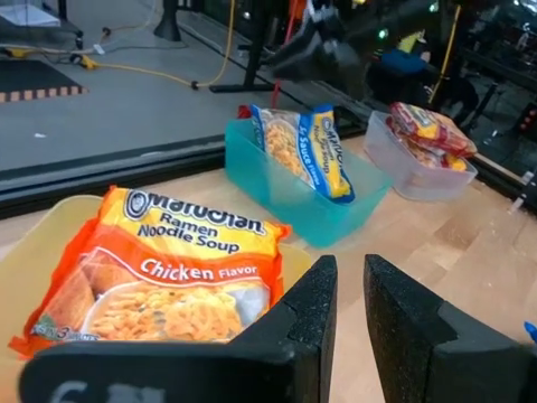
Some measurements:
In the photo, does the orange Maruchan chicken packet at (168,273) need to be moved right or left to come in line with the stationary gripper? right
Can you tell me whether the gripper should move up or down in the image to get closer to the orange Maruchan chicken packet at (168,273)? down
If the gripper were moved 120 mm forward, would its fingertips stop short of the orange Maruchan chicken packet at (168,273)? no
